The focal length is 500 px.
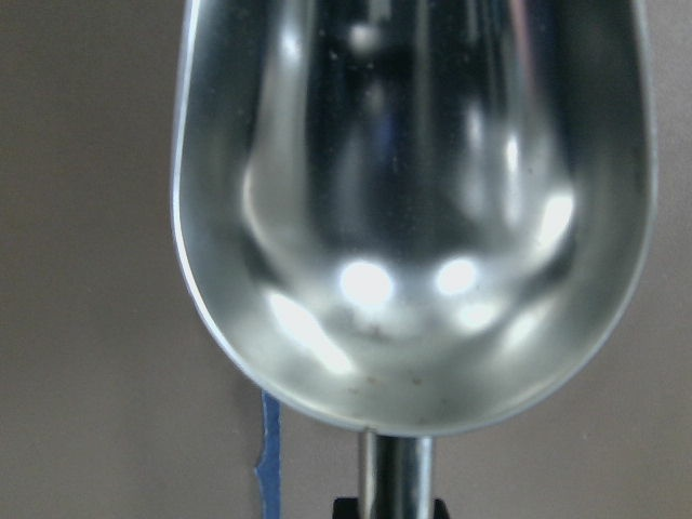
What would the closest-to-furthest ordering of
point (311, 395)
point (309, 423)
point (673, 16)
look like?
point (311, 395) → point (673, 16) → point (309, 423)

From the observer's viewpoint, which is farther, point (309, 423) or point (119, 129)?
point (309, 423)

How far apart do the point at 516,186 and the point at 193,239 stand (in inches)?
3.13

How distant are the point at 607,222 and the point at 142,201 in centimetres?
12.9

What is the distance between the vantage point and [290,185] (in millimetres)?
121

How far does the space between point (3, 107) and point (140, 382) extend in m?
0.094

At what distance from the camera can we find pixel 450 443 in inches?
7.50

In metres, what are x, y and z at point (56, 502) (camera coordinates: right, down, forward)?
(-0.109, 0.092, 0.187)

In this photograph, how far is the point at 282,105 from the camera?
12.0 cm

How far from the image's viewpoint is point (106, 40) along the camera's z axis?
0.436 feet

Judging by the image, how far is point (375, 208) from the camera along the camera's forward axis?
0.122m

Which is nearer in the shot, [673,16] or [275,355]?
[275,355]

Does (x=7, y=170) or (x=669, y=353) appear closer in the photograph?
(x=7, y=170)

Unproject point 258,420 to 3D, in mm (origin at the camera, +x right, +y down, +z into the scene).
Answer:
(-32, 58, 180)

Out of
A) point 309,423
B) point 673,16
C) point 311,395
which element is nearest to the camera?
point 311,395

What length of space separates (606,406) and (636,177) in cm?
10.2

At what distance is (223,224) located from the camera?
0.119 meters

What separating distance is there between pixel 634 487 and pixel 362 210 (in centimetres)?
17.8

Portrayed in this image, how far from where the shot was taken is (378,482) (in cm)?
10.8

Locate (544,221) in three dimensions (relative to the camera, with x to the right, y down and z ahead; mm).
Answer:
(49, -9, 125)

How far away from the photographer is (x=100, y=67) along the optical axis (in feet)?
0.444

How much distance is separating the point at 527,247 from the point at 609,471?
13.4 cm

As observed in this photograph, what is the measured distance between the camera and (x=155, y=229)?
0.153 m
